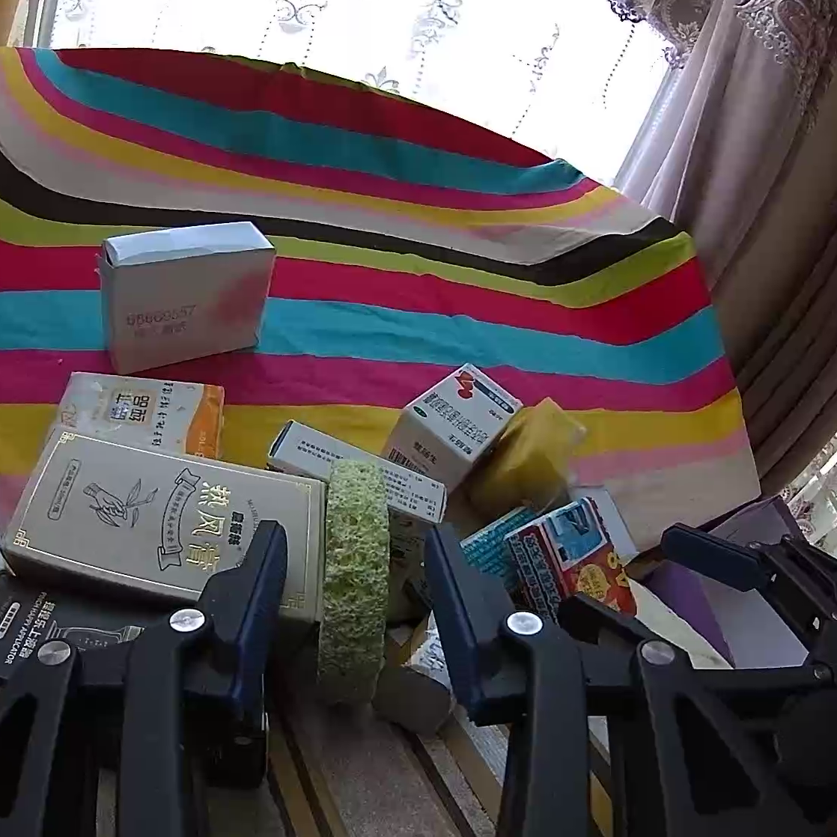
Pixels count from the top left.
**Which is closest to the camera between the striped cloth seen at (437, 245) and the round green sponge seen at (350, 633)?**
round green sponge

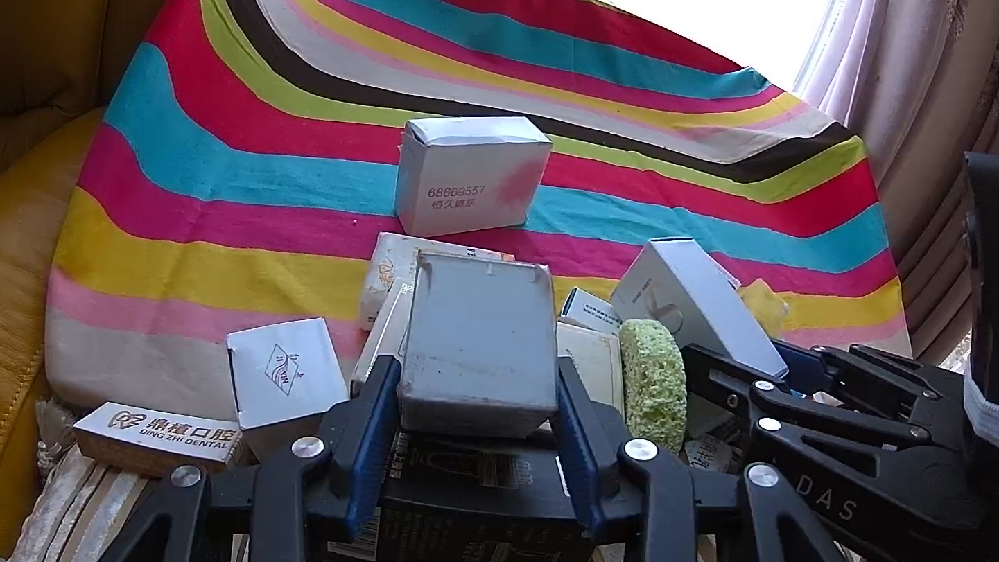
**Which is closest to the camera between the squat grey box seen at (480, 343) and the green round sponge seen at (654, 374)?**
squat grey box

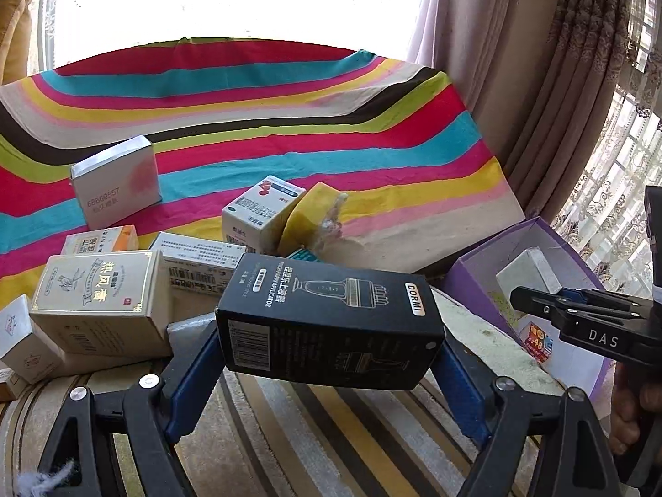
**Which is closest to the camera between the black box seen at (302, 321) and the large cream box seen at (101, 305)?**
black box

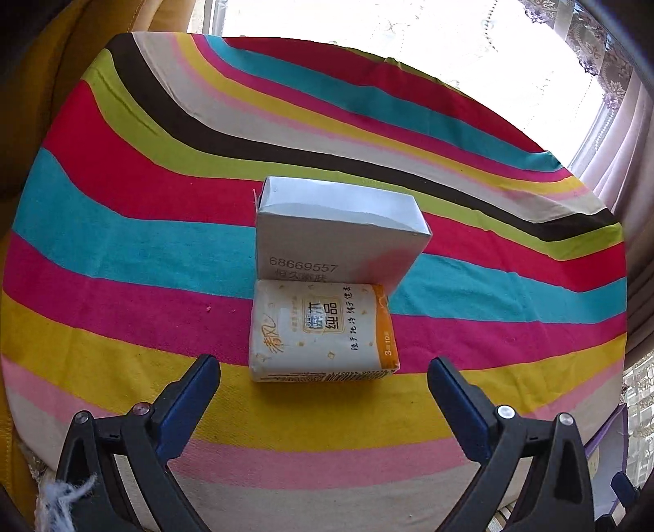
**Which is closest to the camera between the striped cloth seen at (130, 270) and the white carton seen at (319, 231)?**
white carton

